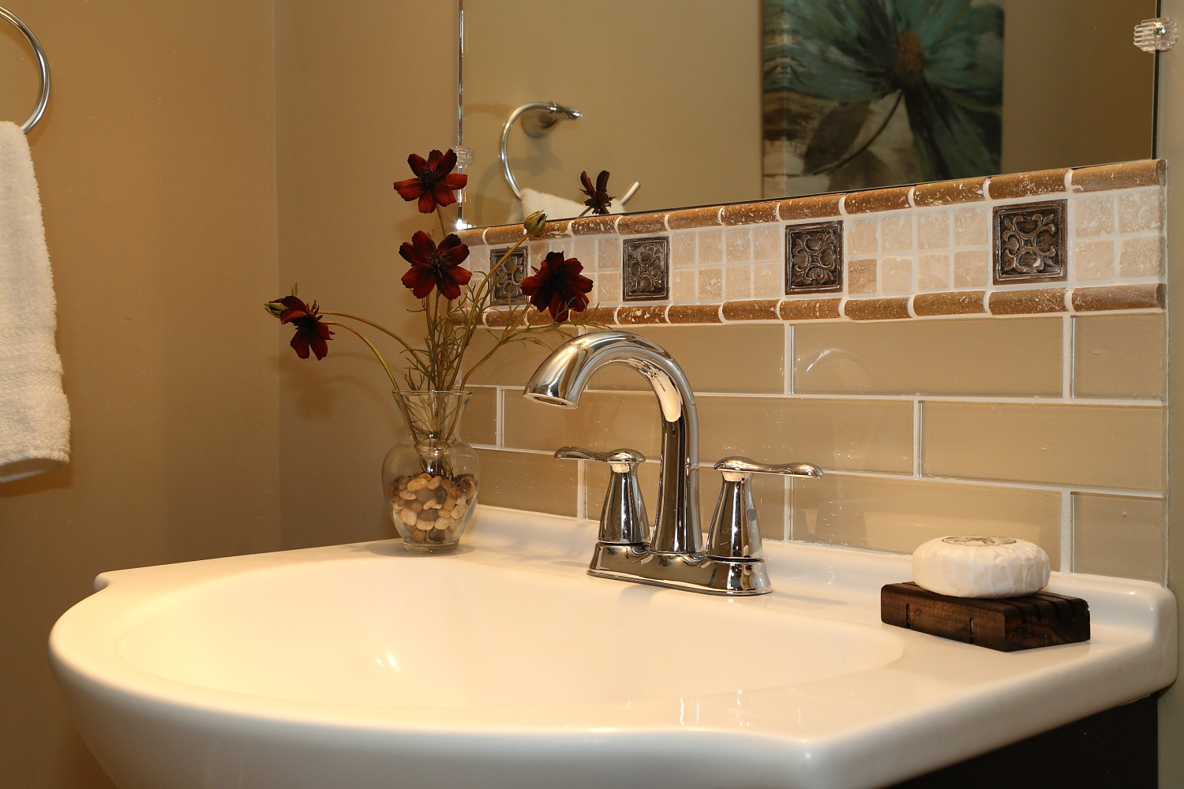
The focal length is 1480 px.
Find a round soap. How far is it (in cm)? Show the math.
Pixel: (980, 566)
Edges: (913, 564), (1048, 569)
Span in the image = √((1048 - 913)² + (569 - 564)²) = 135 px
Actual span ≈ 8.7 cm
Depth = focal length × actual span / span in the image = 1480 × 8.7 / 135 = 95.4 cm
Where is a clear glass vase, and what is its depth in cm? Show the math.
Pixel: (431, 473)
Edges: (431, 552), (432, 392)
Span in the image = √((432 - 431)² + (552 - 392)²) = 160 px
Actual span ≈ 13.7 cm
Depth = focal length × actual span / span in the image = 1480 × 13.7 / 160 = 126.7 cm
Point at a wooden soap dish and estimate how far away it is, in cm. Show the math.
Pixel: (989, 616)
Edges: (880, 607), (1088, 626)
Span in the image = √((1088 - 880)² + (626 - 607)²) = 209 px
Actual span ≈ 13.4 cm
Depth = focal length × actual span / span in the image = 1480 × 13.4 / 209 = 94.9 cm
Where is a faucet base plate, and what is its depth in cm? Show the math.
Pixel: (679, 570)
Edges: (593, 559), (771, 585)
Span in the image = √((771 - 593)² + (585 - 559)²) = 180 px
Actual span ≈ 13.6 cm
Depth = focal length × actual span / span in the image = 1480 × 13.6 / 180 = 111.8 cm
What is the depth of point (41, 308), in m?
1.38
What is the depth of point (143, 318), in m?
1.51
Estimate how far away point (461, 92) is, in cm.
143.4
